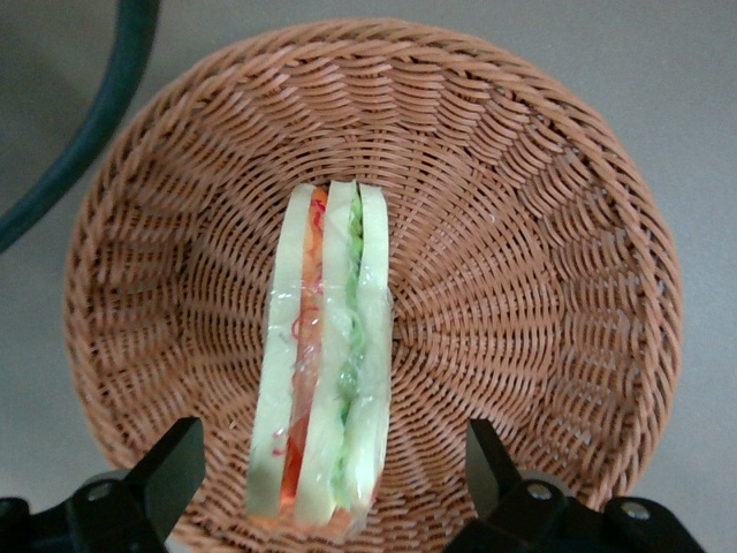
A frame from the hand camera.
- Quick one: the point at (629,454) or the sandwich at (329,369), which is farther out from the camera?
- the point at (629,454)
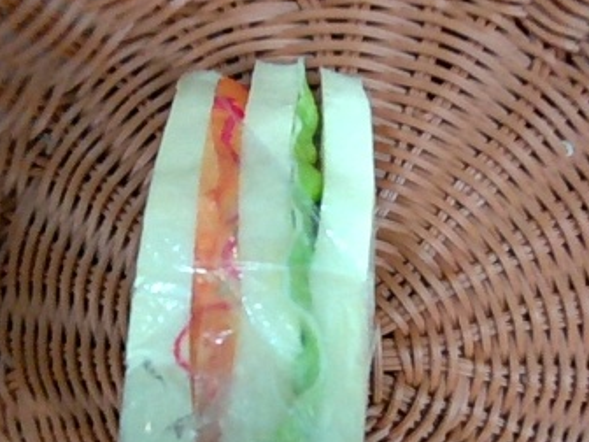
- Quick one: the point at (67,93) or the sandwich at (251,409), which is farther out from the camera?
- the point at (67,93)
